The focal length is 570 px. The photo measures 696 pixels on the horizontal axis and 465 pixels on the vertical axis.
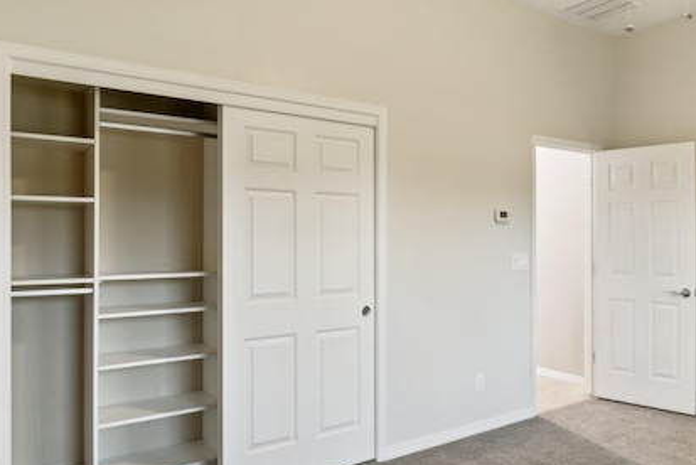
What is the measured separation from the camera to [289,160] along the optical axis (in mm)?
3185

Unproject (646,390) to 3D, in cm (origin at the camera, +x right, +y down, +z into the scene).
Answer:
(236, 125, 430)

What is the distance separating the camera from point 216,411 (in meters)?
3.28

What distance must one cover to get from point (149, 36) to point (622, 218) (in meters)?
3.64

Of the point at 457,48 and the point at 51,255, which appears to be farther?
the point at 457,48

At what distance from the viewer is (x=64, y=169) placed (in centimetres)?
317

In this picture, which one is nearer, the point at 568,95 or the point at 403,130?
the point at 403,130

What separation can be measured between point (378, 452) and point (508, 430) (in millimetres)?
1068

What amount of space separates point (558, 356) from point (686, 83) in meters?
2.69

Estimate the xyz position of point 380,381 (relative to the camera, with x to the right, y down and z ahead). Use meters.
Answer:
(0.20, 0.91, 3.48)

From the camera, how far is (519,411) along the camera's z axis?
4.14 meters

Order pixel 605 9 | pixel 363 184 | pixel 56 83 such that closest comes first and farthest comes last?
pixel 56 83 < pixel 363 184 < pixel 605 9

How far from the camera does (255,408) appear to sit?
3.09m

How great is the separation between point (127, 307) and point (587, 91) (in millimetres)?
3813

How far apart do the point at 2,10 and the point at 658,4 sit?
4.10 meters

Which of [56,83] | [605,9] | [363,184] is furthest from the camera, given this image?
[605,9]

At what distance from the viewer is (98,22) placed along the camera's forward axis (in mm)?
2701

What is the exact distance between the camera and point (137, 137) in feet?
11.1

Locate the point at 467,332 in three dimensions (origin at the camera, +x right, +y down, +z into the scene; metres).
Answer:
(0.83, 0.69, 3.89)

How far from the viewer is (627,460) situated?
330 centimetres

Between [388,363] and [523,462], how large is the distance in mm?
1008

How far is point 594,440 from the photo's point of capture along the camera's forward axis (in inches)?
144
